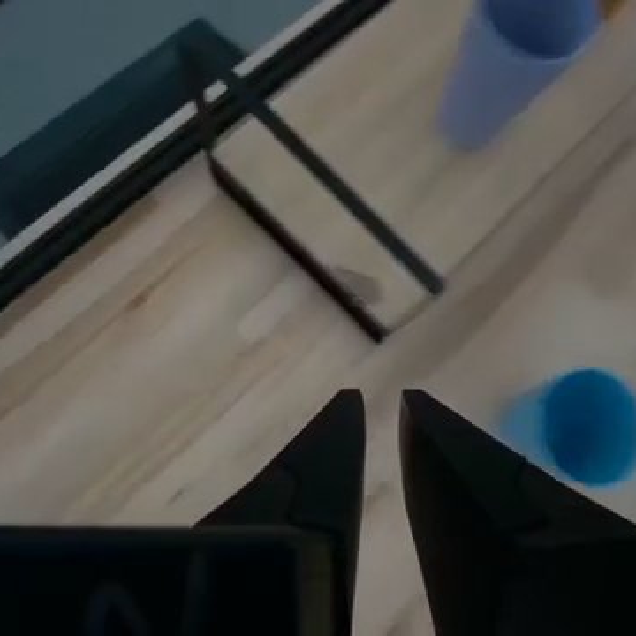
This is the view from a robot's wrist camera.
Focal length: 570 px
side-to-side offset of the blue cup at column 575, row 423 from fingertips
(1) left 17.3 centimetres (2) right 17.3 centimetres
(2) right 17.3 centimetres
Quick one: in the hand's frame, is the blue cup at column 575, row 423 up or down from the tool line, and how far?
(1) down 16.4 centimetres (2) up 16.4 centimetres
(1) down 16.4 centimetres
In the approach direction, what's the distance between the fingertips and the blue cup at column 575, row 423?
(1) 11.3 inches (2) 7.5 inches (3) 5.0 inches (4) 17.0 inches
(1) 11.3 inches
